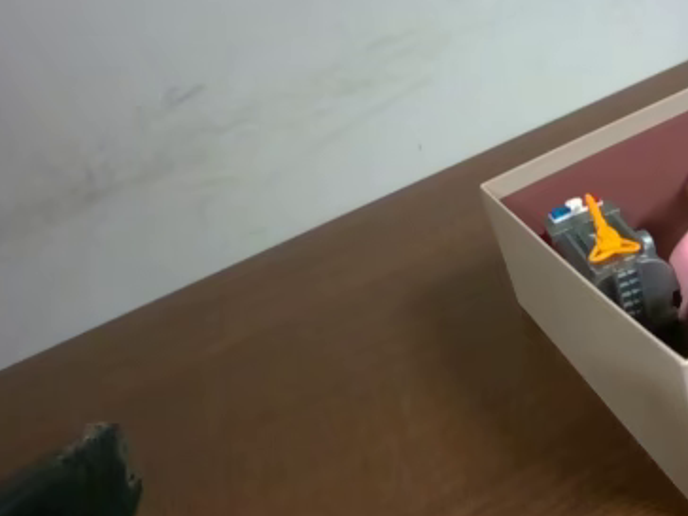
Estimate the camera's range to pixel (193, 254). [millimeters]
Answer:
Roughly 646 mm
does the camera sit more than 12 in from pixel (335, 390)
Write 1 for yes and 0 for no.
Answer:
1
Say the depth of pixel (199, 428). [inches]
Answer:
Roughly 17.3 in
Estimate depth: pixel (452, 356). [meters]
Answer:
Roughly 0.387 m
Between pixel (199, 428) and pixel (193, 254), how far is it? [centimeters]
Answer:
Roughly 24.4 cm
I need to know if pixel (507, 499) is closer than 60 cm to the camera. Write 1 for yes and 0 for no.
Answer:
1
